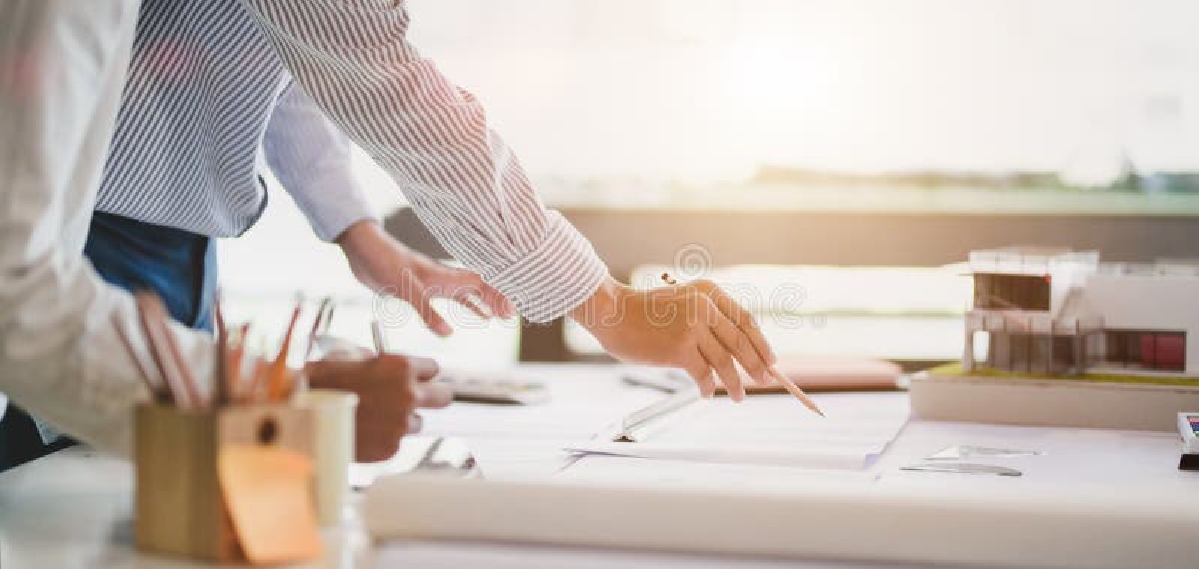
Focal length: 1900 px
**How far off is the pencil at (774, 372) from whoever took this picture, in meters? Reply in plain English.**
Approximately 1.51 meters.

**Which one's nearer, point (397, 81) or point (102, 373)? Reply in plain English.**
Point (102, 373), by the look of it.

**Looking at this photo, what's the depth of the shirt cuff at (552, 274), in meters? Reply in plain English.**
I'd estimate 1.49 meters.

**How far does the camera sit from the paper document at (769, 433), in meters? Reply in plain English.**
Depth: 1.56 meters.

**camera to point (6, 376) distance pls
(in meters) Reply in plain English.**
1.21 meters.

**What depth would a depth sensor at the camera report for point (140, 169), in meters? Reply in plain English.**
1.58 meters, roughly.

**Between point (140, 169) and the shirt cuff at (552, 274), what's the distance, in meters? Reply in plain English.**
0.37 meters

